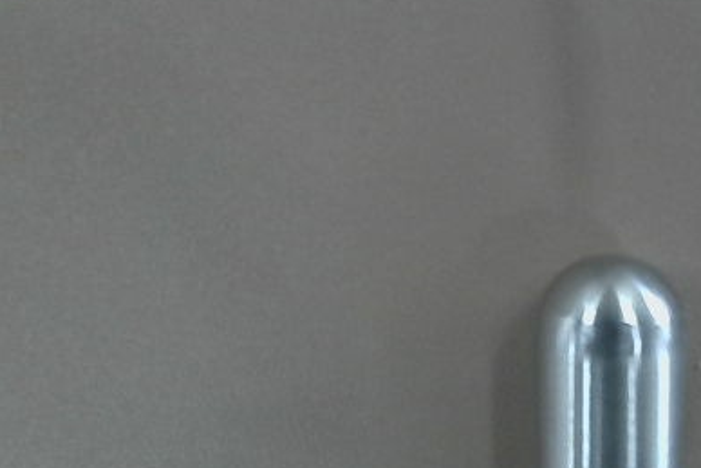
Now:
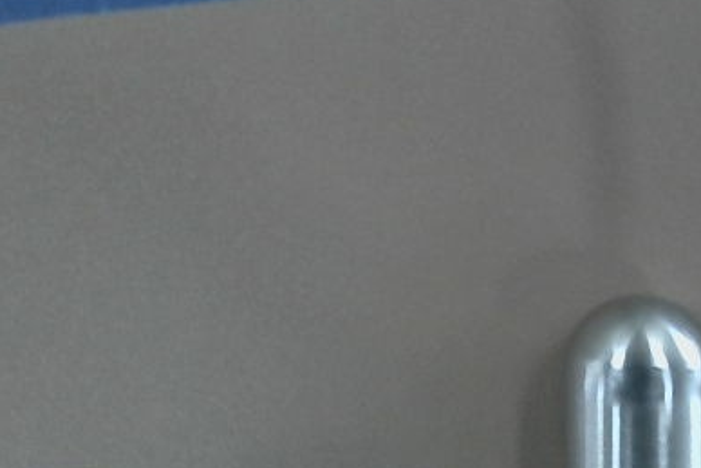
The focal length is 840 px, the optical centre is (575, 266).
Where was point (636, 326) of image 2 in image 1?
[607, 283]
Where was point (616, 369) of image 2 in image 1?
[587, 325]
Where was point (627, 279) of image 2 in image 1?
[600, 240]
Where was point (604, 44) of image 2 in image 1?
[579, 8]
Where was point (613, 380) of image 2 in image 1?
[584, 335]
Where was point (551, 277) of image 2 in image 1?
[526, 237]
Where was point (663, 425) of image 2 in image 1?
[632, 379]
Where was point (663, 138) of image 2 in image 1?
[637, 102]
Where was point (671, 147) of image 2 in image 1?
[644, 111]
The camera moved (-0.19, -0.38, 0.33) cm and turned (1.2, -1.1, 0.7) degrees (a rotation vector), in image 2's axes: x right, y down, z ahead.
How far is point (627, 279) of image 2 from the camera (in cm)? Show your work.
Match in image 1: (600, 240)
Lens distortion: small
Corrected for the turn = (600, 240) rotated by (-1.2, 1.1, -0.7) degrees = (616, 257)
Disparity in y = 257 - 279 = -22 px
Pixels from centre = 257 - 266 = -9 px
Depth = (focal length * move down - pixels from centre * move ahead) / disparity = (840 * (-0.38) - (-9) * 0.33) / (-22) = (-319.2 - (-2.97)) / (-22) = -316.23 / (-22) = 14.4 cm
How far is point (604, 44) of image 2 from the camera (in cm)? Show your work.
Match in image 1: (579, 8)
Lens distortion: small
Corrected for the turn = (579, 8) rotated by (-1.2, 1.1, -0.7) degrees = (592, 27)
Disparity in y = 27 - 44 = -17 px
Pixels from centre = 27 - 266 = -239 px
Depth = (focal length * move down - pixels from centre * move ahead) / disparity = (840 * (-0.38) - (-239) * 0.33) / (-17) = (-319.2 - (-78.87)) / (-17) = -240.33 / (-17) = 14.1 cm
